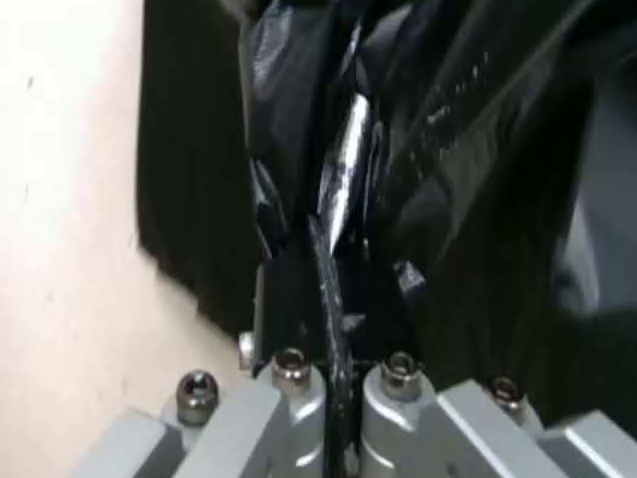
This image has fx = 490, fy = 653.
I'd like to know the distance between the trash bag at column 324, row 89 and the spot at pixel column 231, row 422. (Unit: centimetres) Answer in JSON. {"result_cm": 7.2}
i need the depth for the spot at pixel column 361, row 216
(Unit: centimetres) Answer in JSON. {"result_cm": 13.2}
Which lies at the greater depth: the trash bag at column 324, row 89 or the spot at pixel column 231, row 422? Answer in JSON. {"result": "trash bag at column 324, row 89"}
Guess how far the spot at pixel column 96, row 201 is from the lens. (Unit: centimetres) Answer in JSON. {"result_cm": 30.6}
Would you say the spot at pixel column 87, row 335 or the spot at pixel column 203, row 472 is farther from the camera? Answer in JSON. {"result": "spot at pixel column 87, row 335"}
